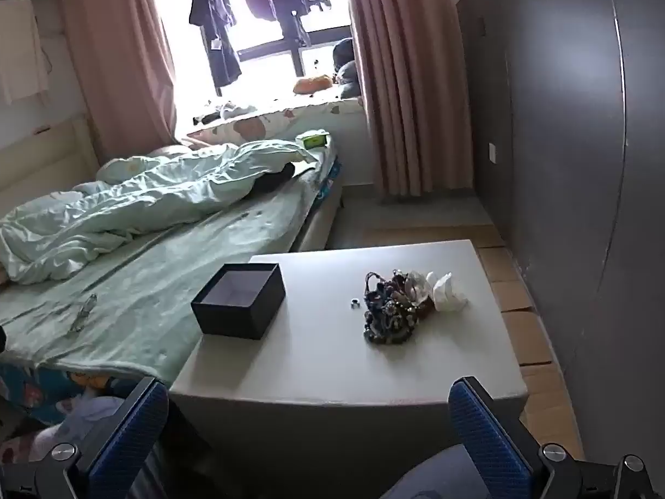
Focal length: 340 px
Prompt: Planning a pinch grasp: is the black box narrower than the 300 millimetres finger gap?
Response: Yes.

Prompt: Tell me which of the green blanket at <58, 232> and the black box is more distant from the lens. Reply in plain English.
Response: Between the green blanket at <58, 232> and the black box, the object deeper in the scene is the green blanket.

